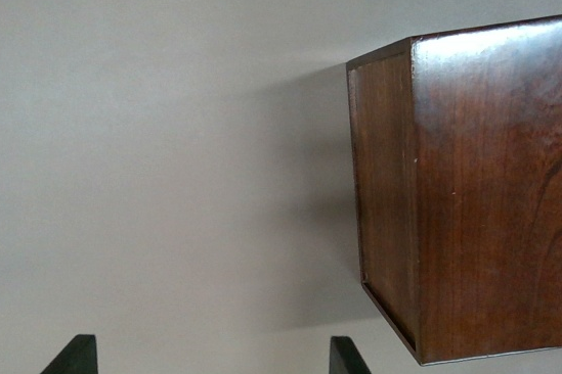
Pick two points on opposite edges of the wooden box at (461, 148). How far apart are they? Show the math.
Physical size ≈ 34.1 cm
Opposite edges: (453, 32), (476, 356)
Apparent size = √((476 − 453)² + (356 − 32)²) = 325 px
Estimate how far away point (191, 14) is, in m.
0.55
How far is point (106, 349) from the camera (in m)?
0.67
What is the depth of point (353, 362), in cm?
12.7
